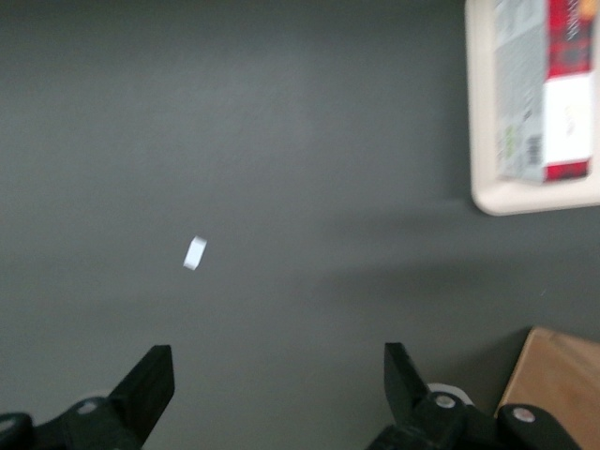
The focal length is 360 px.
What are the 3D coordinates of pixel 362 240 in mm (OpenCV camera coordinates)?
(75, 13, 459)

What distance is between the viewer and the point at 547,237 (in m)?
0.443

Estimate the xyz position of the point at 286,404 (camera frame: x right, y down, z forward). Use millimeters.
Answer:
(-23, 250, 518)

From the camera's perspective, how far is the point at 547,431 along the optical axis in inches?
3.52

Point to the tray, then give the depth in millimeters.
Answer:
(487,187), 431 millimeters

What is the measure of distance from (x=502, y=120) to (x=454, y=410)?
15.35 inches

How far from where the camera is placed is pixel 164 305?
0.496 metres

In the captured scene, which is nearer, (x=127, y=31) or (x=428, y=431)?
(x=428, y=431)

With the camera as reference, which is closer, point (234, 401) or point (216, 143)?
point (216, 143)

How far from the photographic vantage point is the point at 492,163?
0.425 m

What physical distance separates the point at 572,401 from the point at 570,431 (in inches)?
1.15

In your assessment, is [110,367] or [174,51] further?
[110,367]

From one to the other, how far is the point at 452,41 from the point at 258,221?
0.305 meters

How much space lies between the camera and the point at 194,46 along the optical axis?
0.421 meters

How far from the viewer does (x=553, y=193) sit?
1.403ft

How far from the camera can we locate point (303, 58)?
0.417 m

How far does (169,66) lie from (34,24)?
16.5 cm

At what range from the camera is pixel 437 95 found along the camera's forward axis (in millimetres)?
416
